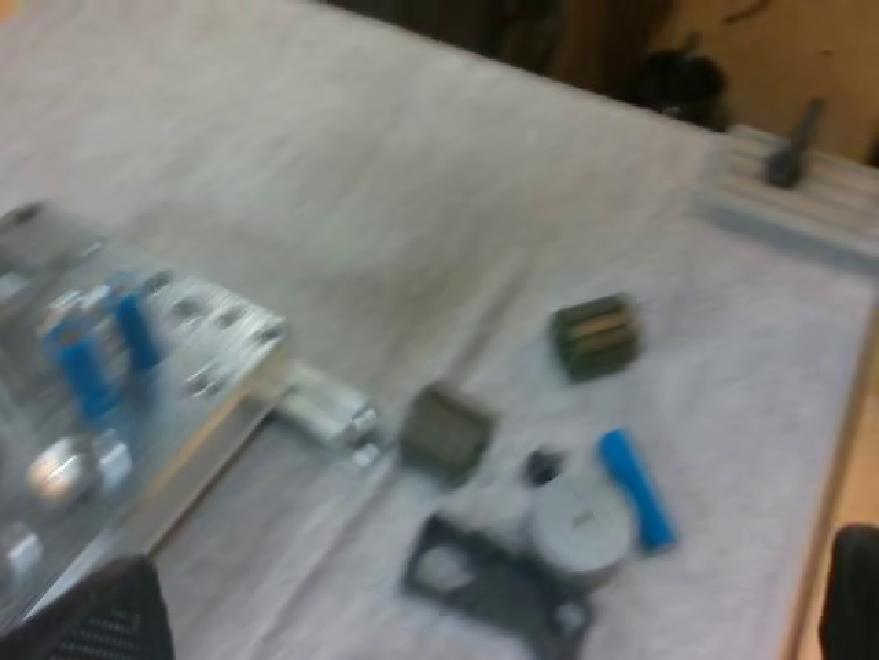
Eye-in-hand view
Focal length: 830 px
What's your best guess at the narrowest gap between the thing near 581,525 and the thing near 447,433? 0.032 meters.
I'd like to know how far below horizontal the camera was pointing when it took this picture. 52 deg.
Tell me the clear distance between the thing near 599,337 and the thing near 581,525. 0.068 meters.
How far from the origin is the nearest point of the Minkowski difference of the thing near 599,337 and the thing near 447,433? 0.061 meters.
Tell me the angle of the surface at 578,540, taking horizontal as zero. 4 deg.
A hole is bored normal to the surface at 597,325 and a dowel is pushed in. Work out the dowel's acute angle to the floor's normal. 9 deg.
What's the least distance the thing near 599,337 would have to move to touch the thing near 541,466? 0.047 meters.
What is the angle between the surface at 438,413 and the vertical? 86 deg.
